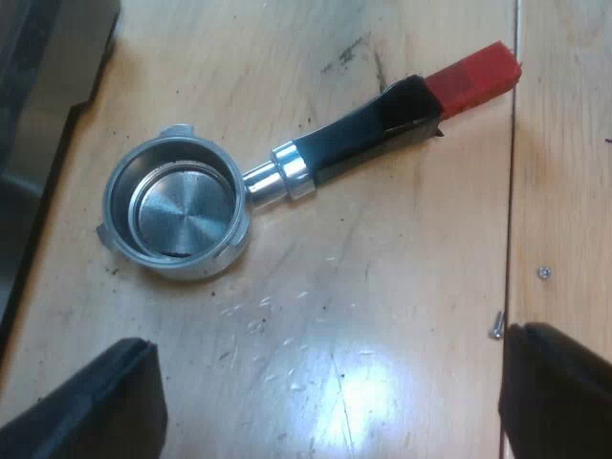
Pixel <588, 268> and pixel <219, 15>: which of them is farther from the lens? pixel <219, 15>
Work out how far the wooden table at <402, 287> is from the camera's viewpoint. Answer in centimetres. 27.1
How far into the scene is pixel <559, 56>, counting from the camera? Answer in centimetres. 31.7
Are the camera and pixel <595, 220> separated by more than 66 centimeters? No
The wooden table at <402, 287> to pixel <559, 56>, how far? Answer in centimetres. 16.0
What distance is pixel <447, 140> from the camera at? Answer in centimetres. 29.9
